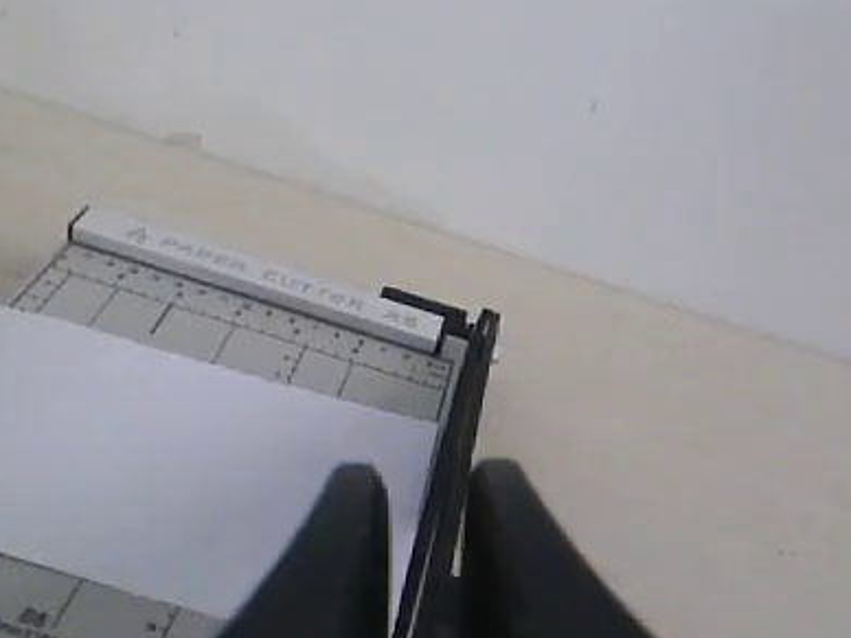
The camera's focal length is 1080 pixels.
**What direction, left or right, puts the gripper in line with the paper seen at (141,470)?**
left

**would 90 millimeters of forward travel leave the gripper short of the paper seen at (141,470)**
yes

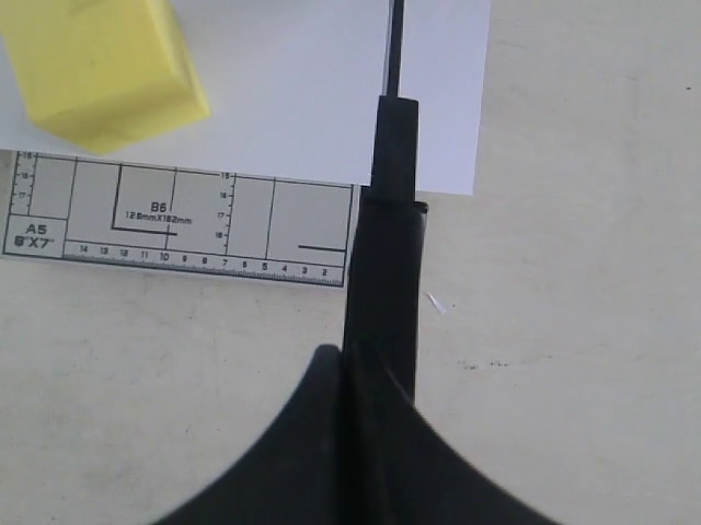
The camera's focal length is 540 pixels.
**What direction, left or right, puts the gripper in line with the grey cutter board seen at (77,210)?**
left

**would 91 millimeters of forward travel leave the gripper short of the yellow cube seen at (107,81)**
yes

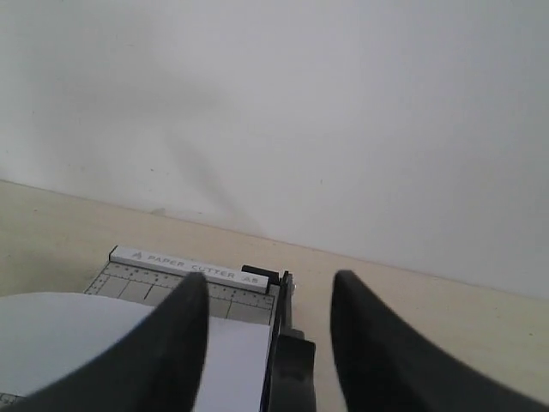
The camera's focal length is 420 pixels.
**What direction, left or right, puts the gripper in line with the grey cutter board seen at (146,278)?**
left

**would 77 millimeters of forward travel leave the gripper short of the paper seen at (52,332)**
yes

